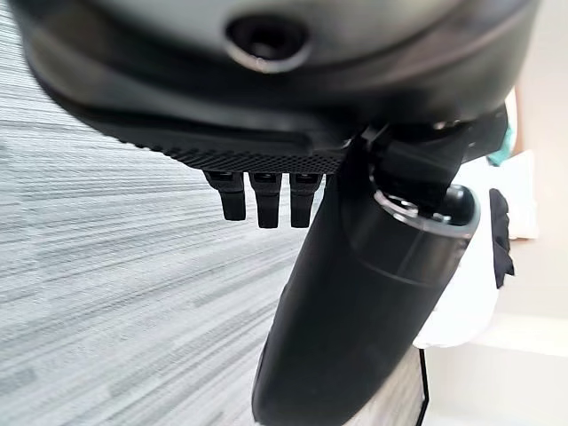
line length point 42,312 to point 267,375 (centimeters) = 59.2
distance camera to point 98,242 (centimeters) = 53.3
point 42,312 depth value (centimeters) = 46.3
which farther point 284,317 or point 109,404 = point 109,404
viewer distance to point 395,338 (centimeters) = 6.2
